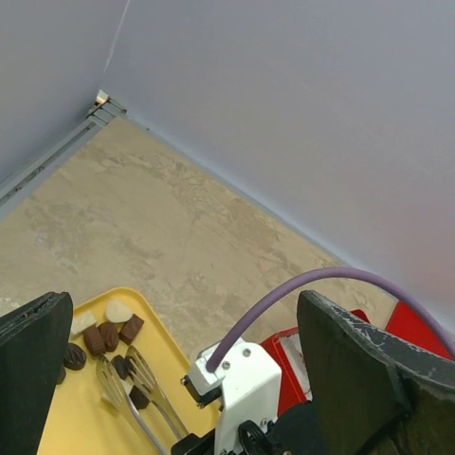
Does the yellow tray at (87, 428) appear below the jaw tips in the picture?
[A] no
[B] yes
[B]
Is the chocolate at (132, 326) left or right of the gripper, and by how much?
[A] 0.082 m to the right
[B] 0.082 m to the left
[B]
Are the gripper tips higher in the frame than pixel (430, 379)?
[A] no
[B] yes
[B]
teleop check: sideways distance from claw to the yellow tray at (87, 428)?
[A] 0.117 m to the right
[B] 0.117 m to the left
[B]
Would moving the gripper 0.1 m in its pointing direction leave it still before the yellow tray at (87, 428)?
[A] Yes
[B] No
[B]
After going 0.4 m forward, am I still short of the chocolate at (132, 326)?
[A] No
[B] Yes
[A]
